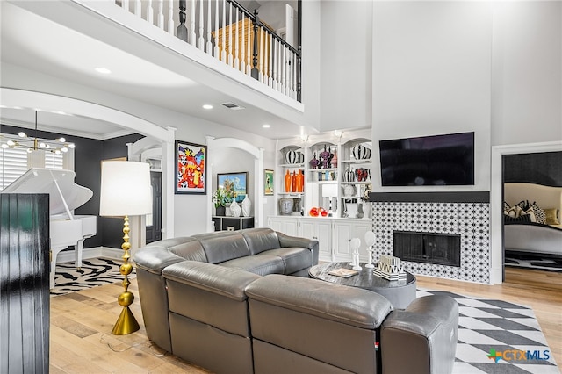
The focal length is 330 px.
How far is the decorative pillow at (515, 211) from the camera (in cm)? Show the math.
Opposite edges: (504, 214), (522, 209)
Real span ≈ 37.3 cm
Span in pixels = √((522 − 504)² + (214 − 209)²) = 19 px
Distance from the camera = focal length × real span / span in pixels = 330 × 37.3 / 19 = 647.8 cm
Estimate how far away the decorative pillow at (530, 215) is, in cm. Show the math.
Opposite edges: (520, 215), (535, 215)
Real span ≈ 28.9 cm
Span in pixels = 535 − 520 = 15 px
Distance from the camera = focal length × real span / span in pixels = 330 × 28.9 / 15 = 635.8 cm
